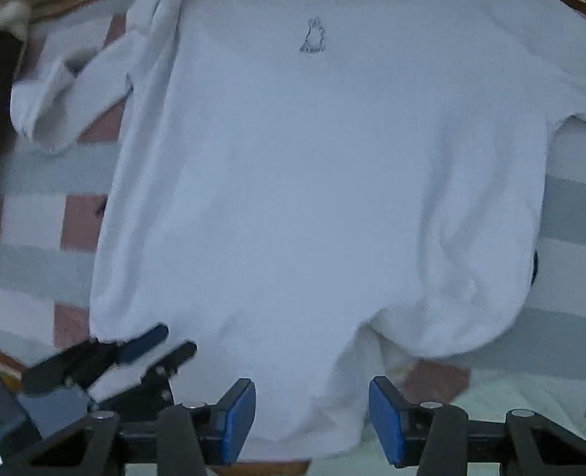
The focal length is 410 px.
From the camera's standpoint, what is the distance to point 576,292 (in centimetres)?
31.9

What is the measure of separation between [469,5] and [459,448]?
1.453ft

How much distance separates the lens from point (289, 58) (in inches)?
15.78

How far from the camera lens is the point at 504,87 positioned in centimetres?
35.0

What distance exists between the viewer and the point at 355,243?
0.368 metres

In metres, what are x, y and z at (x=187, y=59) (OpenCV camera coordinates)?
(-0.118, -0.204, 0.427)

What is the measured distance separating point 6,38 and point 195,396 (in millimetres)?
565

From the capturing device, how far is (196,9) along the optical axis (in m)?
0.432

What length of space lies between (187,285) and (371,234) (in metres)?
0.186

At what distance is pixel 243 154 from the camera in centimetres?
40.1

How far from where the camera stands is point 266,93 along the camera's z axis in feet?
1.317

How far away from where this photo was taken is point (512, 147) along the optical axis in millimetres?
343

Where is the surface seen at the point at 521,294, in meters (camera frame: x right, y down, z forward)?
(0.198, 0.044, 0.319)

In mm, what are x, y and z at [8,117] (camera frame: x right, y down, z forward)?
(-427, -197, 501)

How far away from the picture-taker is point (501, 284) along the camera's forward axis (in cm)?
32.6

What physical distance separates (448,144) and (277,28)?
0.712 ft

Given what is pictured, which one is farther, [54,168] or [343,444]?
[54,168]

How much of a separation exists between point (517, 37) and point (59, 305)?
1.967 feet

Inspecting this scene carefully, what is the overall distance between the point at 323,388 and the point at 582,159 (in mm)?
335

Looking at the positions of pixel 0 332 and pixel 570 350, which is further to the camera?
pixel 0 332

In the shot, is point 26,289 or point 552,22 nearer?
point 552,22
